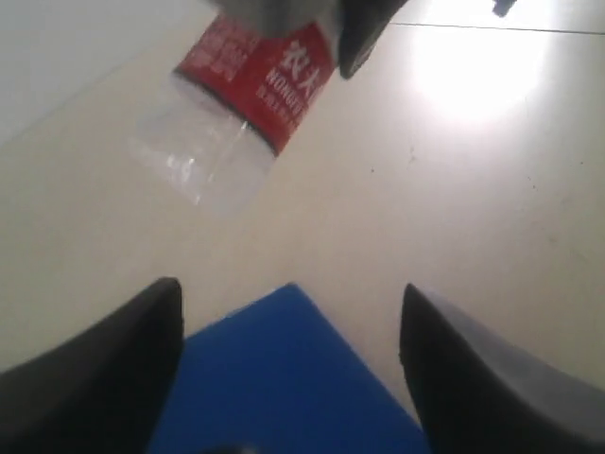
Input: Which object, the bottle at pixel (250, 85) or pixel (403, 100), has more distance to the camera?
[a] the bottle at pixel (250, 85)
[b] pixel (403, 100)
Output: b
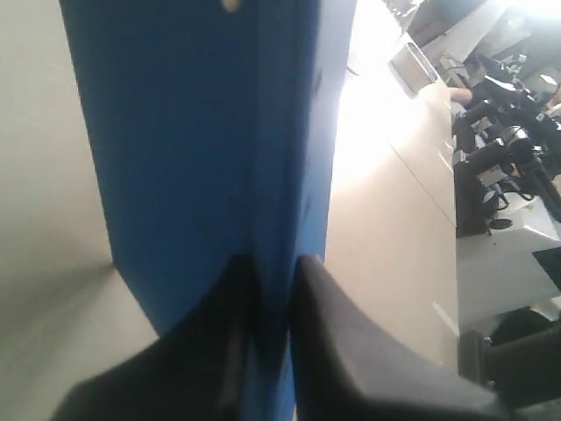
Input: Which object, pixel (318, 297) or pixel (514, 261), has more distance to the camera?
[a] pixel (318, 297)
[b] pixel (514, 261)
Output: b
